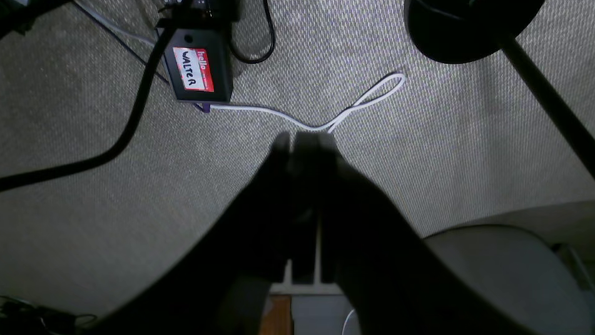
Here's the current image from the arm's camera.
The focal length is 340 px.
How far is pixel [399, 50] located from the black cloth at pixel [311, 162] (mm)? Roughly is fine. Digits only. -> Not in this picture.
